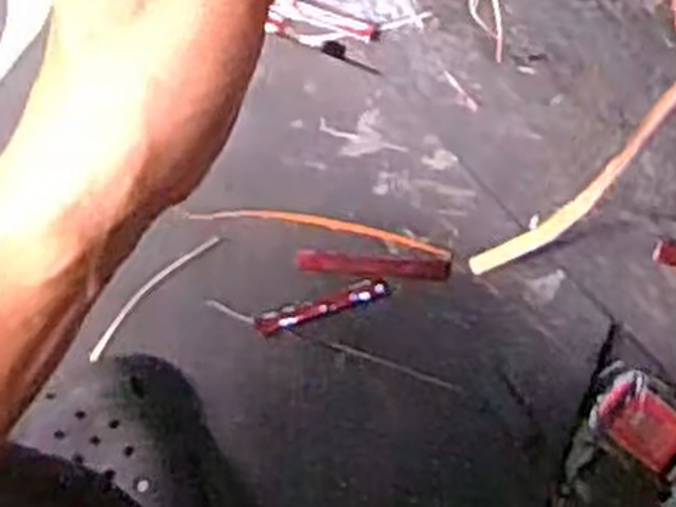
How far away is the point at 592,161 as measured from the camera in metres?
0.691

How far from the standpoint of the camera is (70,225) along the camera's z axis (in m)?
0.274

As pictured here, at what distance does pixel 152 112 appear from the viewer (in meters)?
0.263

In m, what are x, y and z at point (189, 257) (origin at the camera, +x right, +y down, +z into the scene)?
(-0.099, 0.002, 0.720)

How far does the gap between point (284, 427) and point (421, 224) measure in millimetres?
168

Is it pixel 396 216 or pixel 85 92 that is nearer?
pixel 85 92

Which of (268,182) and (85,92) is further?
(268,182)

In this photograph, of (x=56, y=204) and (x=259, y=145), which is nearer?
(x=56, y=204)

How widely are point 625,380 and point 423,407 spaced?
0.138 metres

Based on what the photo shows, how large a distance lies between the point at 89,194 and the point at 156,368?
1.516 feet

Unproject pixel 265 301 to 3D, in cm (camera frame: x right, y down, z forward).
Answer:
(-4.9, 3.3, 73.0)

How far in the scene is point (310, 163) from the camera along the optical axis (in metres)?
0.719

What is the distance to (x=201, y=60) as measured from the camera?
26.0 centimetres

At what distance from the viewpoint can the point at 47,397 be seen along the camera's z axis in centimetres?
69.3

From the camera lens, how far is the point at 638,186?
0.687 meters

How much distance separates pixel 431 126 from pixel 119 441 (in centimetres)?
29.1

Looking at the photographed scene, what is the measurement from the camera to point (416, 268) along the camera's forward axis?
0.720 m

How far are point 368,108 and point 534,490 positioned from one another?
11.12 inches

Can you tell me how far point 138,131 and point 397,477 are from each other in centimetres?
50.7

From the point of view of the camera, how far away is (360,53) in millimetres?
722

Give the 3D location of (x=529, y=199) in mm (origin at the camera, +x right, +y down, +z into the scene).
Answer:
(127, -36, 698)
